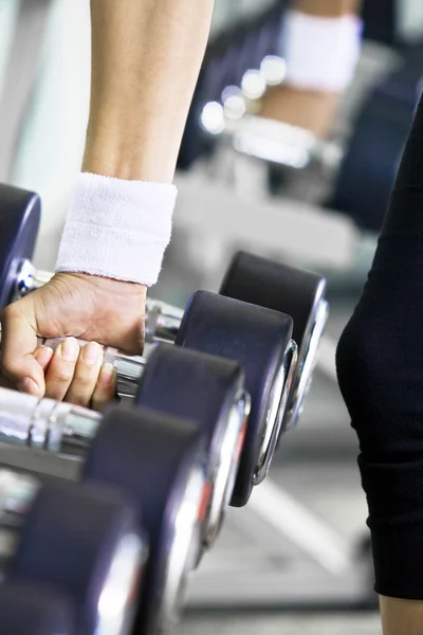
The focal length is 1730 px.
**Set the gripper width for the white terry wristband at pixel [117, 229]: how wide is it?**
81 mm

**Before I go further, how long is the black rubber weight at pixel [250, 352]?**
127 mm

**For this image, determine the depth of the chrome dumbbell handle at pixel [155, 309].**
1241 mm

